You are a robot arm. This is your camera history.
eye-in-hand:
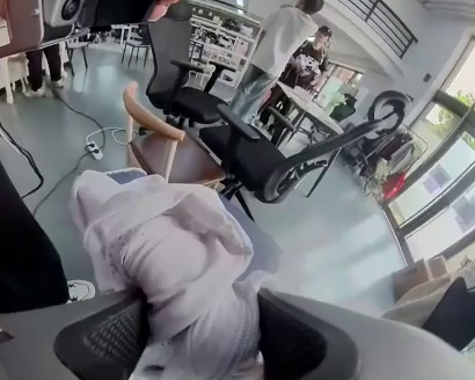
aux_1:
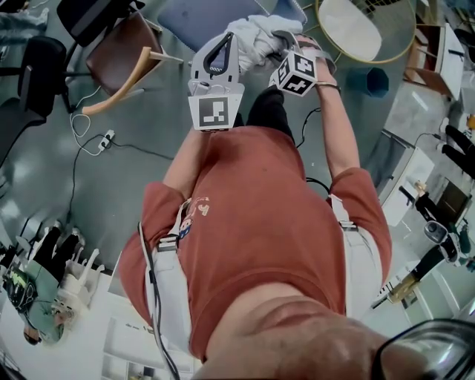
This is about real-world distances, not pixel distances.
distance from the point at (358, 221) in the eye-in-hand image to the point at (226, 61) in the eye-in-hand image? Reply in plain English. Somewhere around 4.60 metres.
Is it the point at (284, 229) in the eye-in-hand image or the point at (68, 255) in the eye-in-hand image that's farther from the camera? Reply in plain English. That would be the point at (284, 229) in the eye-in-hand image.
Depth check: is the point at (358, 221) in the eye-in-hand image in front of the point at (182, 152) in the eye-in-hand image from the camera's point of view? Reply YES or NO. NO
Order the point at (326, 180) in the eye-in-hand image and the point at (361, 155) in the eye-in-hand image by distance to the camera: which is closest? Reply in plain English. The point at (326, 180) in the eye-in-hand image.
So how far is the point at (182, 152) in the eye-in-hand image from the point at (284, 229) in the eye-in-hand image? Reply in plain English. About 1.18 metres.
